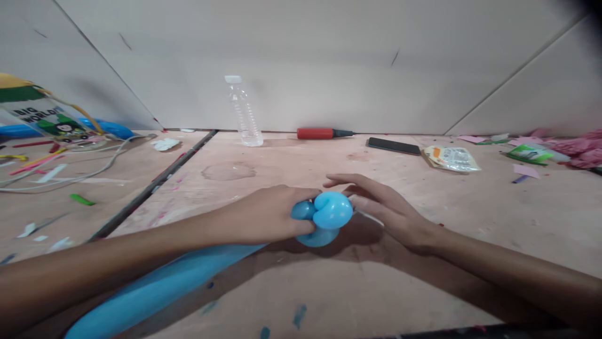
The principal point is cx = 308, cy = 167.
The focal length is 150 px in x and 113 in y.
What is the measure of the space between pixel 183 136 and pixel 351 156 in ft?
1.815

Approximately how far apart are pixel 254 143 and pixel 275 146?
0.206 ft

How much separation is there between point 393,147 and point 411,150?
0.182 ft

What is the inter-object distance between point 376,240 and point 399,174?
24.0cm

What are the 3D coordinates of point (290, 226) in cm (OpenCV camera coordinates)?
(-1.9, 8.2, 15.8)

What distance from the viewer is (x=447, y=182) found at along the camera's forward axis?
38.6 cm

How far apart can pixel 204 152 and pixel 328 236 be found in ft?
1.404

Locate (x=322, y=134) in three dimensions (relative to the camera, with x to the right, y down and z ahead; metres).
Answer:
(0.049, -0.149, 0.515)

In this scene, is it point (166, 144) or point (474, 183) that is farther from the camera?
point (166, 144)

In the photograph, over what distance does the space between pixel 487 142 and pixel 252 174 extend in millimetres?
894

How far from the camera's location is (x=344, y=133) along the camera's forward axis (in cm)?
53.3

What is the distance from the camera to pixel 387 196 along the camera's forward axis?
0.632 ft

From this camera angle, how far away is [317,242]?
201 mm

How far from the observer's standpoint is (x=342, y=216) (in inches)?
6.96

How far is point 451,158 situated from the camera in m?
0.463

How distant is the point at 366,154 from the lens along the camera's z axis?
1.544ft

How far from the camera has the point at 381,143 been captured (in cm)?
53.7

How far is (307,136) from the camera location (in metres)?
0.514

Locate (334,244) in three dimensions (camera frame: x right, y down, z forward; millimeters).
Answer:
(40, 155, 230)
